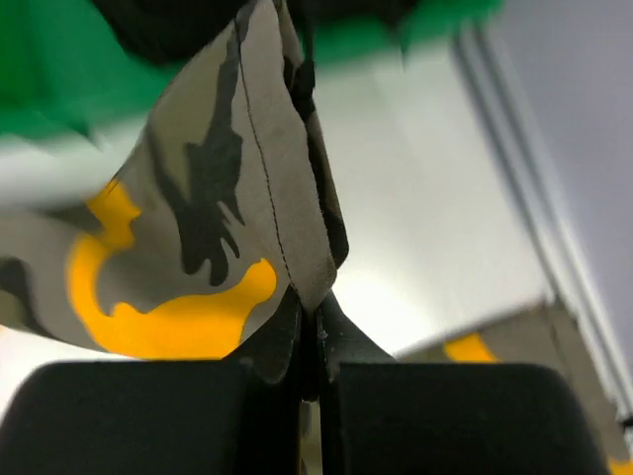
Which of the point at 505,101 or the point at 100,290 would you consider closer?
the point at 100,290

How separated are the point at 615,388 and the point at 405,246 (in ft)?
0.682

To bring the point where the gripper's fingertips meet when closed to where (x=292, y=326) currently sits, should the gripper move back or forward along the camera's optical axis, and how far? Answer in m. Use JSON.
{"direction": "back", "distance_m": 0.049}

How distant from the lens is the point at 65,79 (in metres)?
0.302

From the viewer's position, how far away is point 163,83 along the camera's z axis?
0.804 feet

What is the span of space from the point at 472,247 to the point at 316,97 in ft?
0.562

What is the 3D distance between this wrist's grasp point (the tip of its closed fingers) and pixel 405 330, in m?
0.174

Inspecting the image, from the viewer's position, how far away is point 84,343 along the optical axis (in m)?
0.275

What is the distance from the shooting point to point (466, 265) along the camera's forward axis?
0.303 metres

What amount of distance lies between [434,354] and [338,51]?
23.4 cm

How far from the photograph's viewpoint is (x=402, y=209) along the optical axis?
11.98 inches

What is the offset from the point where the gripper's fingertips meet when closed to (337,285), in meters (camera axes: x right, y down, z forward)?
(0.020, 0.015, 0.150)

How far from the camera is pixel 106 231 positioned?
284 millimetres

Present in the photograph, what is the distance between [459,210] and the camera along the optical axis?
0.305 m

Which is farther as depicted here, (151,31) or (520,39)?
(520,39)

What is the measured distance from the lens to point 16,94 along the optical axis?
286 millimetres

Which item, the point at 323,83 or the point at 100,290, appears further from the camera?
the point at 323,83

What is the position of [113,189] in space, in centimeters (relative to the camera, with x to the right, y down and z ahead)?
(-15.1, -3.7, 28.8)

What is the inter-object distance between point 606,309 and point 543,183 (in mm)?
114

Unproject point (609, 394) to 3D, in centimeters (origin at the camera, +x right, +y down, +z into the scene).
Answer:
(23.5, 12.4, 30.5)

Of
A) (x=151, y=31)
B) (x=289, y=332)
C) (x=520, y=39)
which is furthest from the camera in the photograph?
(x=520, y=39)

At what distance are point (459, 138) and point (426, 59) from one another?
2.73 inches

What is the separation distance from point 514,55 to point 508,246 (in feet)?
0.512

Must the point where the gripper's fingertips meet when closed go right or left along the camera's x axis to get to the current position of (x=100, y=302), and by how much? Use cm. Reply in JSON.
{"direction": "left", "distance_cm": 14.9}

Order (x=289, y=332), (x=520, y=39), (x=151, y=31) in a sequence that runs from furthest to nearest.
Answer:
1. (x=520, y=39)
2. (x=151, y=31)
3. (x=289, y=332)

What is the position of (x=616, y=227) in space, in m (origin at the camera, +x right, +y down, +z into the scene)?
(0.226, -0.008, 0.286)

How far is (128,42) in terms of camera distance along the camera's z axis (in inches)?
11.27
